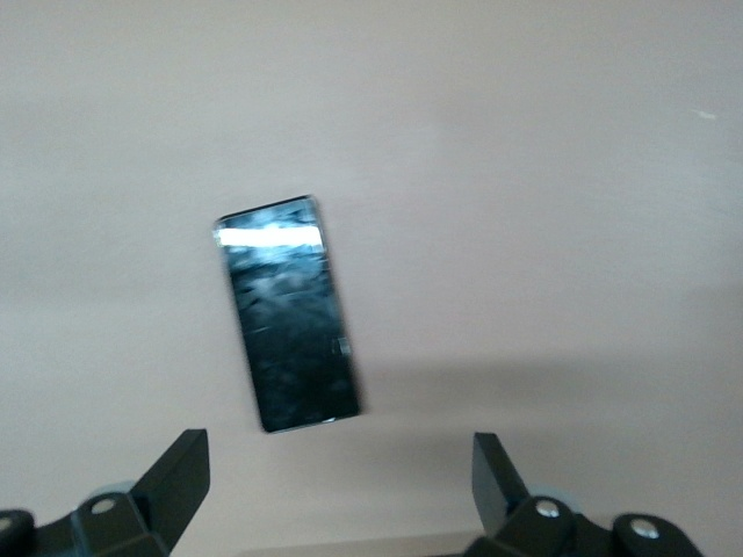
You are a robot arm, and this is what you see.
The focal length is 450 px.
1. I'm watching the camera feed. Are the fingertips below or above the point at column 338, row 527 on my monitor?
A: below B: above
B: above
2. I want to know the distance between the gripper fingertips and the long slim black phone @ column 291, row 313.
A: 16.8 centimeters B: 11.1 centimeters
A: 16.8 centimeters
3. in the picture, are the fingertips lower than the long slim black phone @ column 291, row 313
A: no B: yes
B: yes
